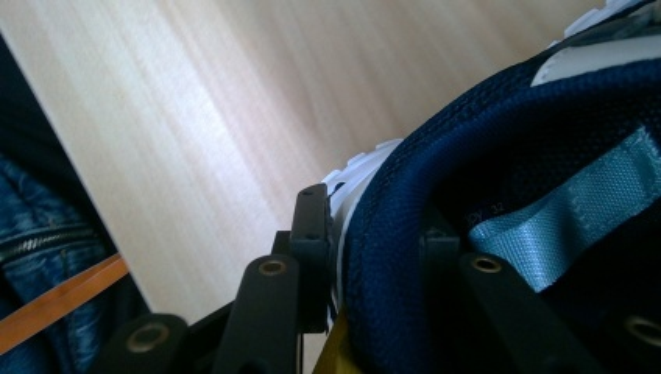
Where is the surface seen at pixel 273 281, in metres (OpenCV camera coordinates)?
(-0.011, 0.018, 0.066)

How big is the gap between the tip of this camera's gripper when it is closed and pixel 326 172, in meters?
0.059

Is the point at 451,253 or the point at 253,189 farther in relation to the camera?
the point at 253,189

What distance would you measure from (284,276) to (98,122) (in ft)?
0.552

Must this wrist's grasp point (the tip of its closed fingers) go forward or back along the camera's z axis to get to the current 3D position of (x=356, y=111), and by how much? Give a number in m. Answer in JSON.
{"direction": "forward", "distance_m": 0.056}

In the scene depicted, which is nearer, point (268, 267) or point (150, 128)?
point (268, 267)

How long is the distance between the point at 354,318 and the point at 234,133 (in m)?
0.130

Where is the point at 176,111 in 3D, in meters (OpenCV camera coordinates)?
(-0.080, -0.039, 0.176)

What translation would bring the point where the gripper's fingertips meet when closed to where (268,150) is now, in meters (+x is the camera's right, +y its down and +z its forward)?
(-0.040, -0.025, 0.059)

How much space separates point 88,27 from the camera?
0.591ft

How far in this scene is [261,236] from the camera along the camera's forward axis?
0.564 ft

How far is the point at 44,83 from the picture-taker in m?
0.182

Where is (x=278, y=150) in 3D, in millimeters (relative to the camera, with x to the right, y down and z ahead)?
(-26, -18, 171)

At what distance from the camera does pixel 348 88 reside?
16.8cm

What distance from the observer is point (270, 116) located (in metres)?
0.172

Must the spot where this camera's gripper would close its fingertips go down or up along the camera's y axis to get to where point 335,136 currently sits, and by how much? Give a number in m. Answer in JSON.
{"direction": "up", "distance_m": 0.032}

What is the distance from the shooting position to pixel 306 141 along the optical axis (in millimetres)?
170

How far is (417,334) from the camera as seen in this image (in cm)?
6.7

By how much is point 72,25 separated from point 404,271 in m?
0.217

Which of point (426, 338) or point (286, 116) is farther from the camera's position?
point (286, 116)

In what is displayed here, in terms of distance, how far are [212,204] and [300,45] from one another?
9.2cm

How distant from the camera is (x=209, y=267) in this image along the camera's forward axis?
174 millimetres

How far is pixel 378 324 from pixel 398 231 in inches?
0.75

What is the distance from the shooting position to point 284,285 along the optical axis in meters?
0.065

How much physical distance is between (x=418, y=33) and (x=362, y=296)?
143 mm
